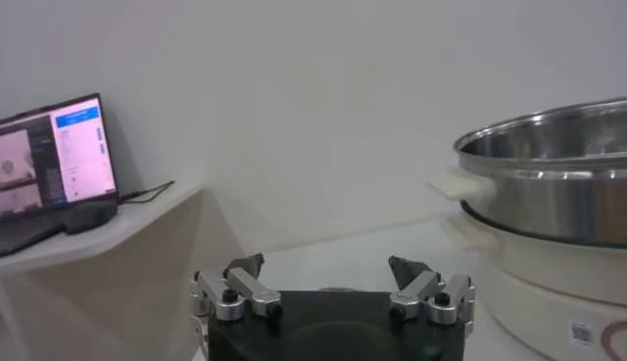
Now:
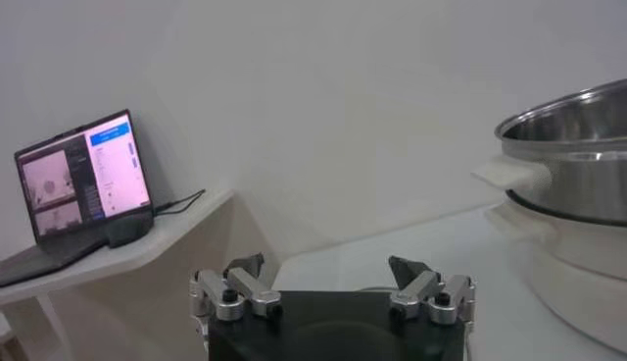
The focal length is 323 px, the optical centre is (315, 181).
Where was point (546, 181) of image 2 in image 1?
[491, 195]
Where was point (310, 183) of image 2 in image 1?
[281, 182]
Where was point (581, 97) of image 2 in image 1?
[532, 119]
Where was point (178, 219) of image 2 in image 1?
[144, 208]
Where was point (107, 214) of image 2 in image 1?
[69, 199]
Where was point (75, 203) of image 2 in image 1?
[35, 186]
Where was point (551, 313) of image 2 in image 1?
[493, 319]
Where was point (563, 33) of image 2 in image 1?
[528, 58]
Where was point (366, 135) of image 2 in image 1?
[339, 139]
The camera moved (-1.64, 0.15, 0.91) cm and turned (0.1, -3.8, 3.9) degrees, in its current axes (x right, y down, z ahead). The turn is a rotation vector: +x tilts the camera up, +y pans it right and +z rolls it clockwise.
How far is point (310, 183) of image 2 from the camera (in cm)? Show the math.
In image 1: (281, 182)
Lens distortion: small
Without the rotation = (281, 182) rotated by (-0.1, 3.8, -3.9) degrees = (303, 184)
Disparity in x = 303 - 310 = -7 px, too small to triangulate
Estimated depth ~ 73.9 cm
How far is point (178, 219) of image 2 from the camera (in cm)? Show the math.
In image 1: (144, 208)
Lens distortion: small
Without the rotation = (144, 208) rotated by (-0.1, 3.8, -3.9) degrees = (173, 218)
Disparity in x = 173 - 178 = -5 px, too small to triangulate
Estimated depth ~ 60.7 cm
